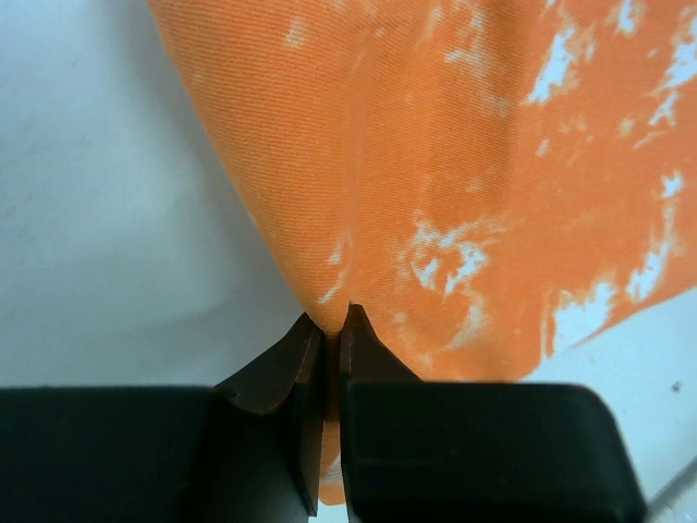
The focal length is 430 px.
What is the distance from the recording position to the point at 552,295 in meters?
0.207

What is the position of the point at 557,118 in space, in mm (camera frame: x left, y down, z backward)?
(-83, -61, -162)

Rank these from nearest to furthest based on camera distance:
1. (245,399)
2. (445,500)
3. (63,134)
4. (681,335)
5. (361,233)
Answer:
(445,500), (245,399), (63,134), (361,233), (681,335)

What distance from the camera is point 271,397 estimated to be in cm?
7.1

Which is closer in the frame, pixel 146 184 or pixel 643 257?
pixel 146 184

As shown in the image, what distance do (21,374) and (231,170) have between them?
0.087 meters

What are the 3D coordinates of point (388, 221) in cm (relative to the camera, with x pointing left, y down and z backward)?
(-1.5, -1.8, -14.9)

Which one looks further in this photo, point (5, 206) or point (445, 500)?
point (5, 206)

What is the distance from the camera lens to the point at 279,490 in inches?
2.64

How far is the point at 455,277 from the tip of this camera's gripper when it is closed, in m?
0.057

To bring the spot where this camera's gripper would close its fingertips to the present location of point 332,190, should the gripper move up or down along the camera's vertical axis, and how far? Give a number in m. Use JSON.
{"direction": "up", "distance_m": 0.042}

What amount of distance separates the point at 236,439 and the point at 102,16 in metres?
0.109

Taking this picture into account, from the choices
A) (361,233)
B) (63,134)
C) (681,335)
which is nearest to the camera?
(63,134)

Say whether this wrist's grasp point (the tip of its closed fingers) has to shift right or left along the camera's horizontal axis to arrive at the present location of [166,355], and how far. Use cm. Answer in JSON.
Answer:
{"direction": "left", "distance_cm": 5.3}

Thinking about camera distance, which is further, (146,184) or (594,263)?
(594,263)

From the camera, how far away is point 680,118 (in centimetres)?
18.6

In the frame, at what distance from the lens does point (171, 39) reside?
0.346 ft

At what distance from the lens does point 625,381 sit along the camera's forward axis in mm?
257

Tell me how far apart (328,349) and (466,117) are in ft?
0.313

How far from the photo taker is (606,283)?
222mm

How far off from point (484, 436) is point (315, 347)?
3.02 inches

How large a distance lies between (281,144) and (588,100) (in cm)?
13.0

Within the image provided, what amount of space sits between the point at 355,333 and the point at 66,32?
10.2 cm

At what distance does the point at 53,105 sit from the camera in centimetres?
10.3

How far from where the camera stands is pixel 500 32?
13.7cm

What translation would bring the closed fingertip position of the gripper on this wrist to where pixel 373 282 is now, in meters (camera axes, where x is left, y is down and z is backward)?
(-0.015, -0.013, -0.004)

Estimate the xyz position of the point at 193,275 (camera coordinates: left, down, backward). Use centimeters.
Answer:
(4.8, 0.1, -13.3)
